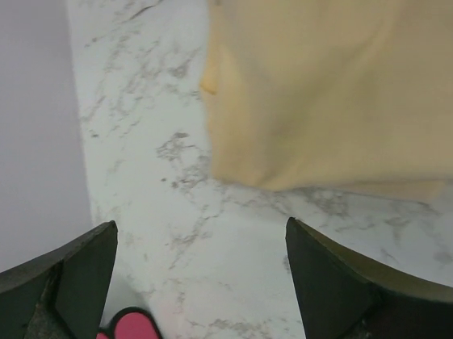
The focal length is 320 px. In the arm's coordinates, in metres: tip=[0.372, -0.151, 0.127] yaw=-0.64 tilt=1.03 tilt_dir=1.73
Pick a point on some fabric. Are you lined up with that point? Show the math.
Fabric: pixel (329, 89)
Where the gripper would land, going straight down: (327, 189)
Offset right in the image: about 0.016 m
Offset up in the image: about 0.064 m
Image right, in the arm's axes = (cos(yaw), sin(yaw)) = (cos(-0.64), sin(-0.64)) = (0.802, -0.597)
Image up, in the arm's axes = (-sin(yaw), cos(yaw)) = (0.597, 0.802)
Move = offset right * image right + offset up * image up = 0.016 * (0.802, -0.597) + 0.064 * (0.597, 0.802) = (0.051, 0.042) m
Target = tip + move = (0.372, -0.151) + (0.051, 0.042) = (0.423, -0.109) m
Length of the move = sqrt(0.051^2 + 0.042^2) = 0.066 m
Lined up (within 0.02 m)? 0.066 >= 0.02, so no
